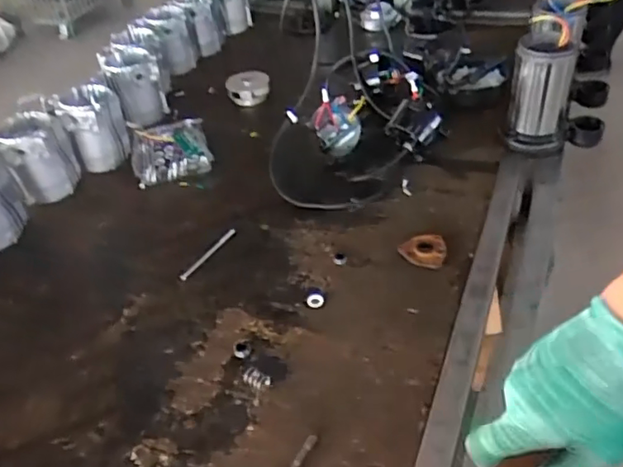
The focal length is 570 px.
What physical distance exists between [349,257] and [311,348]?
0.551 feet

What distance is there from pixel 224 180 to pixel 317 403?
52.6 centimetres

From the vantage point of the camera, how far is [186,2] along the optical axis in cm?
138.0

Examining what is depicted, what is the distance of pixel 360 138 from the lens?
1.014 meters

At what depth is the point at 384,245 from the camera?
0.849 m

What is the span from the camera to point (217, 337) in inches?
29.80

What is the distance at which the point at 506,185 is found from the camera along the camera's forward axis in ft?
2.959

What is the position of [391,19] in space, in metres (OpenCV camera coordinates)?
(0.206, -0.554, 1.464)

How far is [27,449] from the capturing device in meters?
0.668

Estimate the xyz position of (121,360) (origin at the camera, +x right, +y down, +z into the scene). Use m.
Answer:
(-0.252, 0.170, 0.753)

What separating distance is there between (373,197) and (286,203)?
149 mm

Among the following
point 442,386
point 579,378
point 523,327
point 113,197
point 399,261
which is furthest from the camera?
point 113,197

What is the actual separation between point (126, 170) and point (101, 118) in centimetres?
10.9

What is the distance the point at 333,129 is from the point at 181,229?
0.323 m

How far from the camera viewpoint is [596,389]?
341mm

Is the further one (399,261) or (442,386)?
(399,261)

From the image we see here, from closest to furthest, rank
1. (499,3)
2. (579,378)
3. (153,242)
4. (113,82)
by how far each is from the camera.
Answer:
1. (579,378)
2. (153,242)
3. (113,82)
4. (499,3)

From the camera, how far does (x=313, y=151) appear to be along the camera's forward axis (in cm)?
100.6

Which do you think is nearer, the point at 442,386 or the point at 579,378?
the point at 579,378

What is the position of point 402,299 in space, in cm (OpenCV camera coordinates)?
(12.4, 9.0, 76.6)

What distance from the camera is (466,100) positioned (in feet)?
3.526

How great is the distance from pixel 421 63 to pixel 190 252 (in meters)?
0.664

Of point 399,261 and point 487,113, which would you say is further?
point 487,113
